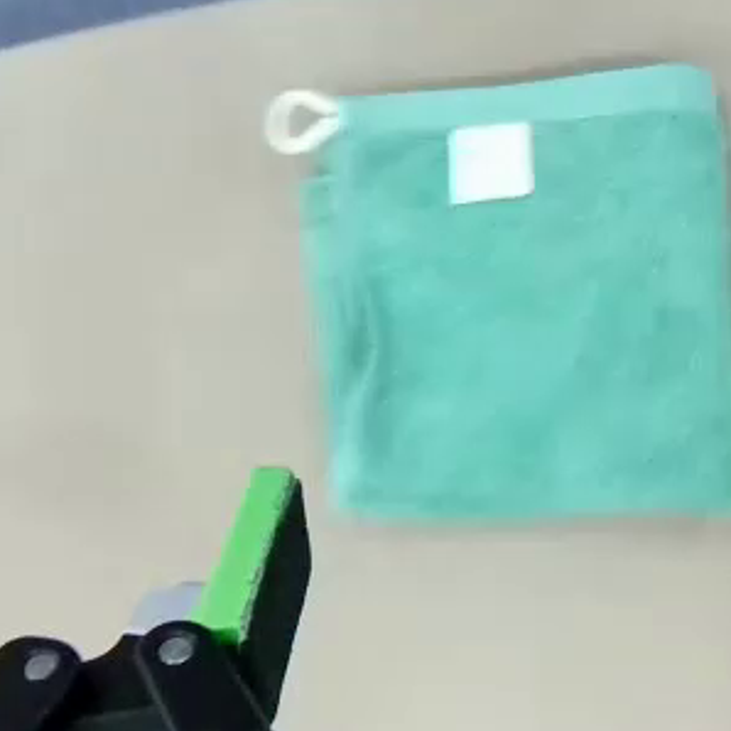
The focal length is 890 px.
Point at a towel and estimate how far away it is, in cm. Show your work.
Position in the image: (533, 307)
Opposite edges: (494, 87), (525, 518)
Span in the image = √((525 − 494)² + (518 − 87)²) = 432 px
Physical span ≈ 17.7 cm
Distance = focal length × physical span ÷ span in the image = 890 × 17.7 ÷ 432 = 36.5 cm
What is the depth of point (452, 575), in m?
0.38
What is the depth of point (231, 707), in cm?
8.8
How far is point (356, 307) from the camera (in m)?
0.38
